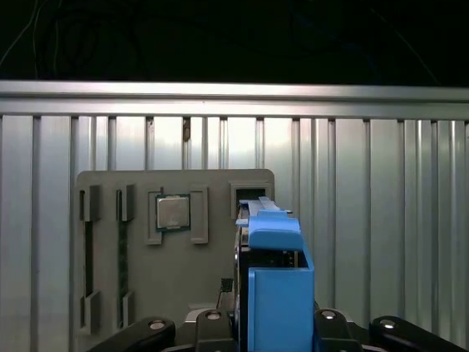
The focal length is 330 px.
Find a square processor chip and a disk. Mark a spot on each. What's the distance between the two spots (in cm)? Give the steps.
Square processor chip: at (173, 210), depth ≈ 33.8 cm
Disk: at (270, 282), depth ≈ 10.4 cm
Difference in the image plane ≈ 8.4 cm
Depth difference = 33.8 - 10.4 = 23.4 cm
Total distance = √(difference in the image plane² + depth difference²) = √(8.4² + 23.4²) = 24.9 cm
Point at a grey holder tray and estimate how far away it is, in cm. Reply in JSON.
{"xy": [107, 249], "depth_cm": 34.2}
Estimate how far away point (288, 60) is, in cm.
108.7
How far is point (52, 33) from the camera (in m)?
1.054
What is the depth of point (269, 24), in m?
1.107
